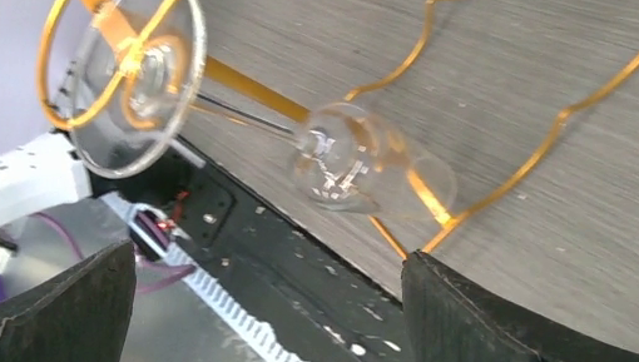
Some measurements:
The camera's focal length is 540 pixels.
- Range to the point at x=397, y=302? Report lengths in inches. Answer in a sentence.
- Relative to the camera, the point at x=397, y=302 sits at a depth of 19 in.
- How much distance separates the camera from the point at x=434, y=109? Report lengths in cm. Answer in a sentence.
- From the lens, the point at x=434, y=109 is about 50 cm away.
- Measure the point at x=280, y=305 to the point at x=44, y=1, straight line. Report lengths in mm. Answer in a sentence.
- From the point at x=280, y=305 to the point at x=44, y=1 it is 546 mm.
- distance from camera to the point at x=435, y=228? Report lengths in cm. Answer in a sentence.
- Looking through the camera, the point at x=435, y=228 is about 47 cm away.
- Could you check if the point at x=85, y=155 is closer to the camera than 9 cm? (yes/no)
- no
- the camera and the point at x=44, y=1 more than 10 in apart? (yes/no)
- yes
